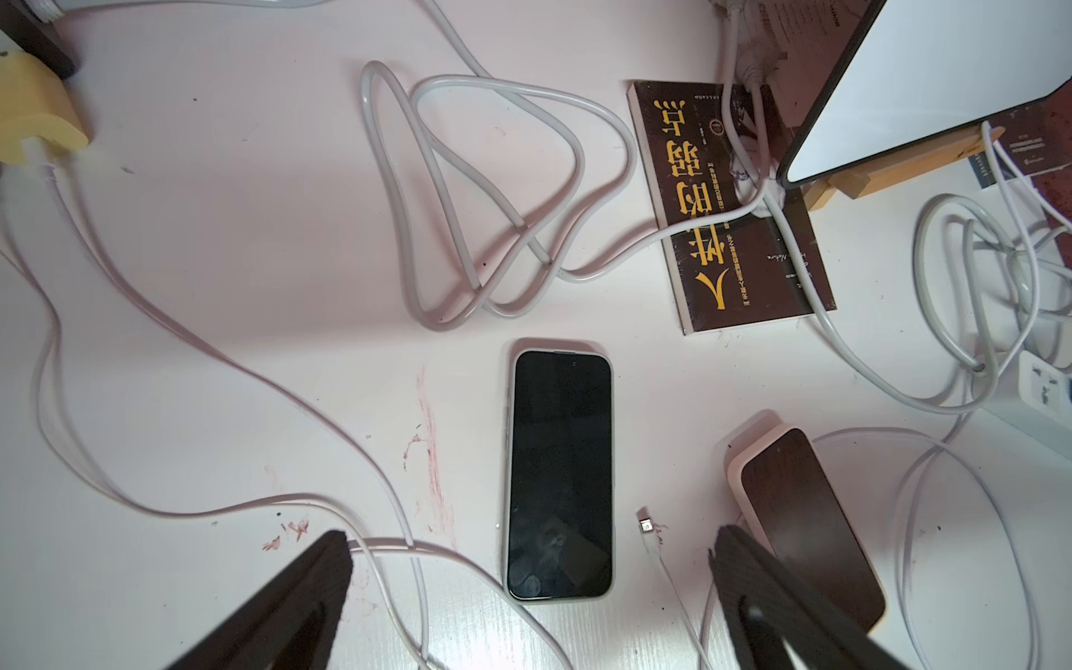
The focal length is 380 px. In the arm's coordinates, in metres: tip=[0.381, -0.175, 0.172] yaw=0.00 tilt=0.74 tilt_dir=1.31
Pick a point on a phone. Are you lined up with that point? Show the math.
Phone: at (560, 424)
Going straight down, the gripper lands at: (477, 474)
Error right in the image: about 0.054 m
Error up in the image: about 0.030 m
Image right, in the arm's axes = (cos(yaw), sin(yaw)) = (cos(0.00), sin(0.00)) = (1.000, 0.000)
Image up, in the arm's axes = (-sin(yaw), cos(yaw)) = (0.000, 1.000)
Move = error right * image right + error up * image up = 0.054 * (1.000, 0.000) + 0.030 * (0.000, 1.000) = (0.054, 0.030) m
New position = tip + move = (0.381, -0.175) + (0.054, 0.030) = (0.435, -0.145) m
Length of the move = sqrt(0.054^2 + 0.030^2) = 0.062 m
Lined up (within 0.02 m)? 0.062 >= 0.02, so no
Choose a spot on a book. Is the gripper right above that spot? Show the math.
Book: at (735, 282)
Going straight down, the gripper lands at: (477, 474)
Error right in the image: about 0.201 m
Error up in the image: about 0.135 m
Image right, in the arm's axes = (cos(yaw), sin(yaw)) = (cos(0.00), sin(0.00)) = (1.000, 0.000)
Image up, in the arm's axes = (-sin(yaw), cos(yaw)) = (0.000, 1.000)
Move = error right * image right + error up * image up = 0.201 * (1.000, 0.000) + 0.135 * (0.000, 1.000) = (0.201, 0.135) m
New position = tip + move = (0.381, -0.175) + (0.201, 0.135) = (0.582, -0.040) m
Length of the move = sqrt(0.201^2 + 0.135^2) = 0.242 m
Lined up (within 0.02 m)? 0.242 >= 0.02, so no
